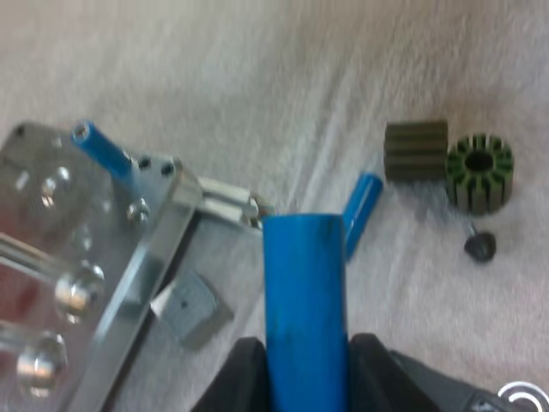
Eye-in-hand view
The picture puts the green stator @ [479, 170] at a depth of 33cm.
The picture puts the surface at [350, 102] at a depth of 42cm.
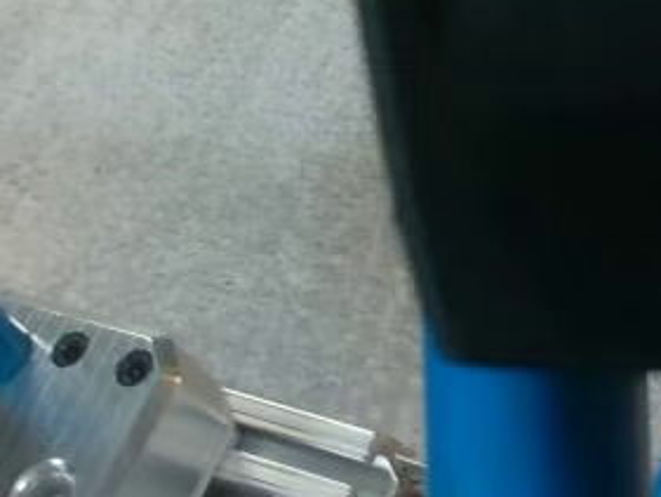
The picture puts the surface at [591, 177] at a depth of 6cm.
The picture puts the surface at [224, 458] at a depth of 39cm.
